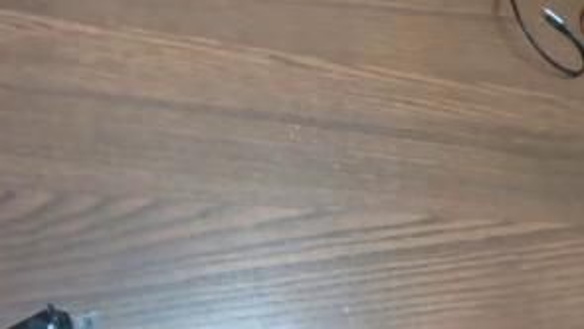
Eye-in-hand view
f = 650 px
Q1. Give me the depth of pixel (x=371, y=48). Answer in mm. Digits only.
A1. 637

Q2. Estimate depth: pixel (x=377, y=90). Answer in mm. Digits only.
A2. 607

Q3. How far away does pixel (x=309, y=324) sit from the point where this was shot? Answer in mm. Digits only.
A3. 467

